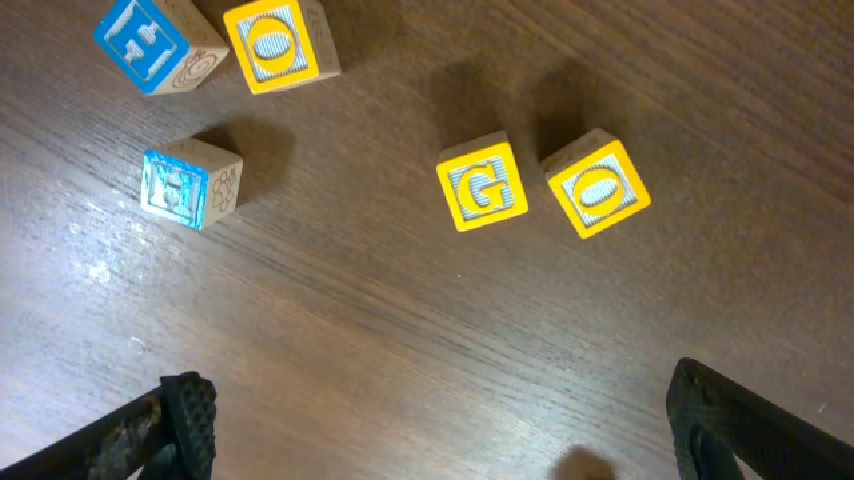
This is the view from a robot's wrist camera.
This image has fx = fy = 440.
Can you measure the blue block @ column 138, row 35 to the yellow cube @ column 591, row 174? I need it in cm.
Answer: About 18.4 cm
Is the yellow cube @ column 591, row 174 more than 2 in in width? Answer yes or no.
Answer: No
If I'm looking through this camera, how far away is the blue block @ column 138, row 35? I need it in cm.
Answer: About 16.6 cm
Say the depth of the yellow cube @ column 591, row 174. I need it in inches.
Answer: About 6.6 in
